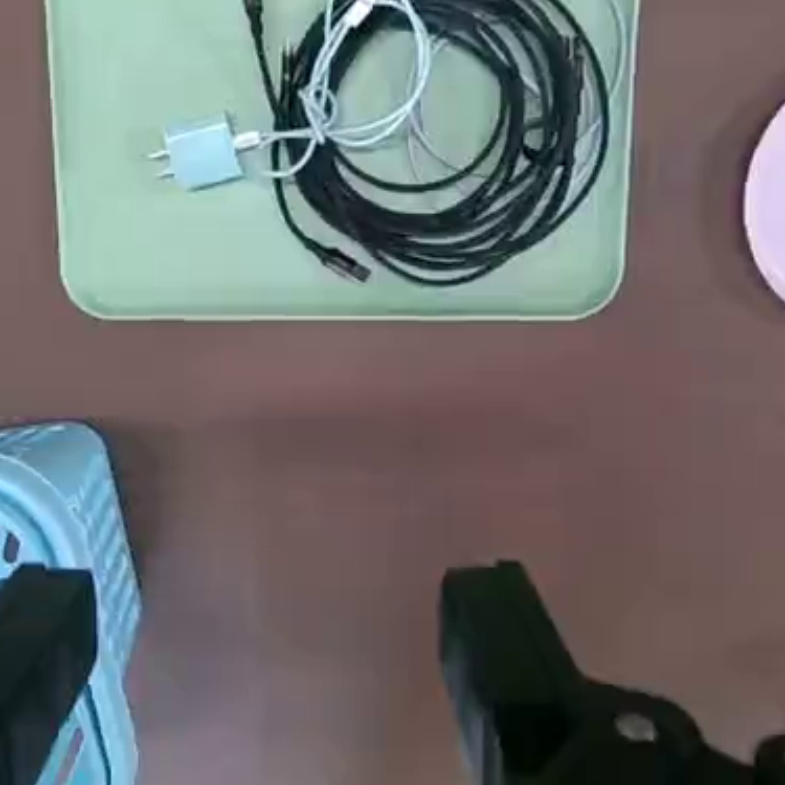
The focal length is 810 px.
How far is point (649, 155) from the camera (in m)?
0.54
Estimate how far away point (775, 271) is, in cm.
53.5
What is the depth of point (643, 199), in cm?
54.0
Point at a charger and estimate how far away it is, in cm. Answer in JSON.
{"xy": [202, 151], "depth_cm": 53.9}
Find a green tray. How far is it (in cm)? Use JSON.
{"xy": [130, 105], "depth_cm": 53.7}
